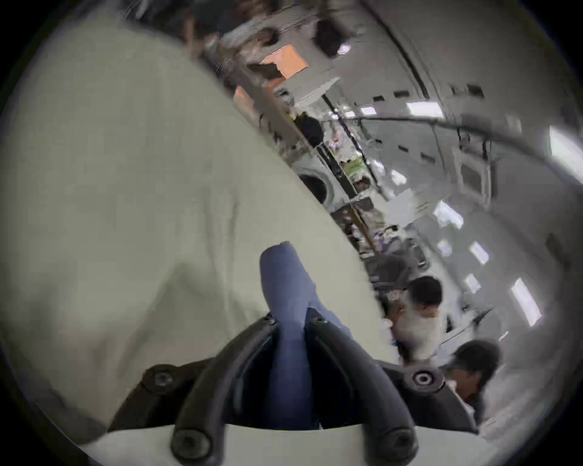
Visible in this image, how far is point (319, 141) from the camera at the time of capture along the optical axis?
1184mm

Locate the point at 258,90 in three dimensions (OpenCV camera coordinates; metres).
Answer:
(-0.201, -0.877, 0.810)

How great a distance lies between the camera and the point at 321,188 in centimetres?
144.0

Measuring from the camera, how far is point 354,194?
146.0 cm

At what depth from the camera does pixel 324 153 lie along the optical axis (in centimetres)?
126.0

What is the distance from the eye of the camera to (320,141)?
1.186 metres

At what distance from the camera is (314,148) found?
123.5 centimetres

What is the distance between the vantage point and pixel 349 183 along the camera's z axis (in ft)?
4.570

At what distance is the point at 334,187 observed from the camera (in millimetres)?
1415

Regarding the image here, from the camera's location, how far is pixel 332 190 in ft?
4.723
